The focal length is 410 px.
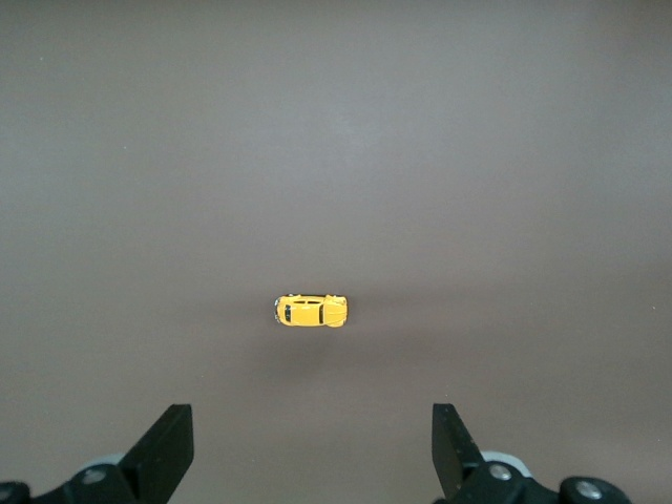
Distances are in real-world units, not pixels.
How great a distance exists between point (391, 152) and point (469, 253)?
0.193m

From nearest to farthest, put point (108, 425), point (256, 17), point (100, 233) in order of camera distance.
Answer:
point (256, 17) → point (100, 233) → point (108, 425)

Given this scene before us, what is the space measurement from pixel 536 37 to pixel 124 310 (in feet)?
2.428

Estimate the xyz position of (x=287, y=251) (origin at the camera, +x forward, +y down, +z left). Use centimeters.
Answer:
(62.4, -0.8, 8.0)

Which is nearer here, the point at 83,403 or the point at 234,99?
the point at 234,99

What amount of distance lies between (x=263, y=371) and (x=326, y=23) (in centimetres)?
53.2

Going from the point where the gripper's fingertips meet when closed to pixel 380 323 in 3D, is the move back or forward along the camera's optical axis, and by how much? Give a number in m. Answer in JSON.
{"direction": "forward", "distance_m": 0.473}

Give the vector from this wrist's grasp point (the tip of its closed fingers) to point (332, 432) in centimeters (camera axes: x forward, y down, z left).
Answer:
(49.9, 22.5, 0.1)

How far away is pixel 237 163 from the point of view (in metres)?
0.606

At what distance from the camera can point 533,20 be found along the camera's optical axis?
0.571m

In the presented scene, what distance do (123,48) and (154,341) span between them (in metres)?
0.443

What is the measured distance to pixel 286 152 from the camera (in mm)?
603

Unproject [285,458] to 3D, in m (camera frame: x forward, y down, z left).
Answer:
(0.671, 0.335, 0.090)

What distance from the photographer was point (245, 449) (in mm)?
671

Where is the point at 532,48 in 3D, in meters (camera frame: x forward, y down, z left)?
(0.576, -0.297, -0.277)

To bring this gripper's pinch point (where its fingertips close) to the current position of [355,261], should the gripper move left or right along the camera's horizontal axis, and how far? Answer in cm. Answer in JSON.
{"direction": "right", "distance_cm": 3.5}

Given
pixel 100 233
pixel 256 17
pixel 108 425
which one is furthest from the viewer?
pixel 108 425

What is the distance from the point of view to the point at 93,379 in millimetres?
658

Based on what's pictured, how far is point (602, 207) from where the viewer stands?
60.5 centimetres

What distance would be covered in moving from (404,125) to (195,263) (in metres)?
0.378

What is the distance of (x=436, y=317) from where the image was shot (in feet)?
2.080

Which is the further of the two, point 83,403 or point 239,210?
point 83,403

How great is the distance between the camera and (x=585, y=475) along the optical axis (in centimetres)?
66.4

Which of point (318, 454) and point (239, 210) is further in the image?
point (318, 454)

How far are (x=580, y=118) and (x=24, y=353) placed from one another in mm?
935

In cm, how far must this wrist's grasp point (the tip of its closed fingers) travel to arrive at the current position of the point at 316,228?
46.6

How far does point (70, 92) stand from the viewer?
0.597 m
